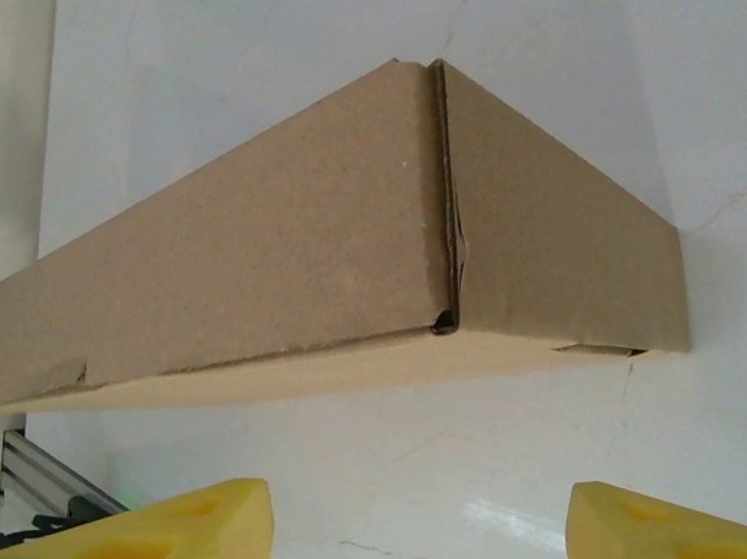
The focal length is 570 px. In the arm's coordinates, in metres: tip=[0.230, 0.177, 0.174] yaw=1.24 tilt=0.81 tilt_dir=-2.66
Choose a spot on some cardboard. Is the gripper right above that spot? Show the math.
Cardboard: at (403, 234)
Spot straight below the gripper: (670, 409)
Gap right in the picture: about -0.004 m
Gap up in the picture: about 0.045 m
Picture right, in the arm's axes = (cos(yaw), sin(yaw)) = (cos(1.24), sin(1.24)) = (0.325, 0.946)
Picture up, in the arm's axes = (-sin(yaw), cos(yaw)) = (-0.946, 0.325)
Move = gap right * picture right + gap up * picture up = -0.004 * (0.325, 0.946) + 0.045 * (-0.946, 0.325) = (-0.044, 0.011) m
New position = tip + move = (0.230, 0.177) + (-0.044, 0.011) = (0.186, 0.188) m
Distance to move = sqrt((-0.044)^2 + 0.011^2) = 0.045 m
Lined up (within 0.02 m)? 0.045 >= 0.02, so no
